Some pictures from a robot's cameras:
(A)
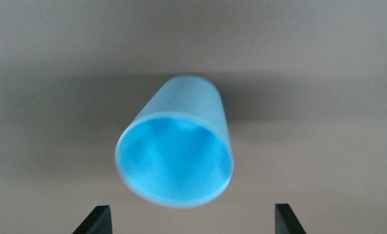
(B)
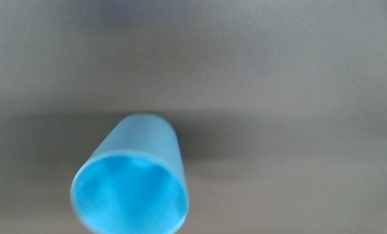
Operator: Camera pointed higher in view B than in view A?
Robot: yes
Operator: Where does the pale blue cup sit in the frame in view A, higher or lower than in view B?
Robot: higher
